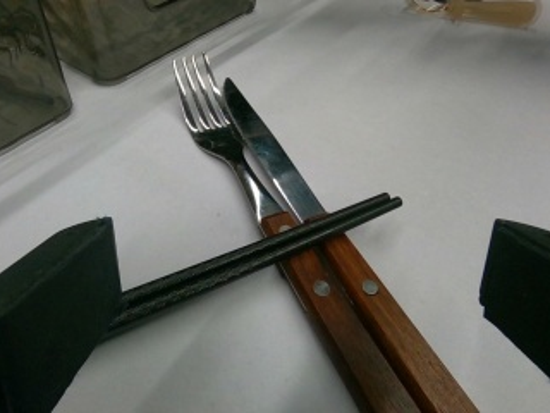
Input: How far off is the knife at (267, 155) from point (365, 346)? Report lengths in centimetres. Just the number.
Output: 9.7
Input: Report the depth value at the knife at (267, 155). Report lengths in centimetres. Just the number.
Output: 18.0
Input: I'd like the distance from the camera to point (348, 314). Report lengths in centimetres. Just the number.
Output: 12.9
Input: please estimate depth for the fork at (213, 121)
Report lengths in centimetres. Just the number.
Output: 19.3
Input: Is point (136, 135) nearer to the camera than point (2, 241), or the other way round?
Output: point (2, 241)
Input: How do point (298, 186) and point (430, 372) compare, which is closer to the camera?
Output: point (430, 372)
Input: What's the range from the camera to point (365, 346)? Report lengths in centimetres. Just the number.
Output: 12.2
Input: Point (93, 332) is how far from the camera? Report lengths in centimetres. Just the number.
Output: 7.0
